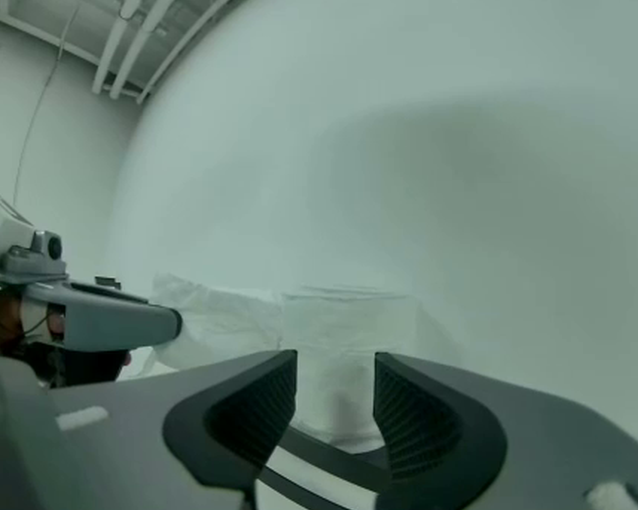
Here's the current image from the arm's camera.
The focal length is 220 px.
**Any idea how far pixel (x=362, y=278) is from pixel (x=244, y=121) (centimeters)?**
36.5 cm

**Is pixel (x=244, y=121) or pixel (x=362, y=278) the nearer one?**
pixel (x=362, y=278)

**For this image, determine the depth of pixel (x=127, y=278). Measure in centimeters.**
68.9 cm

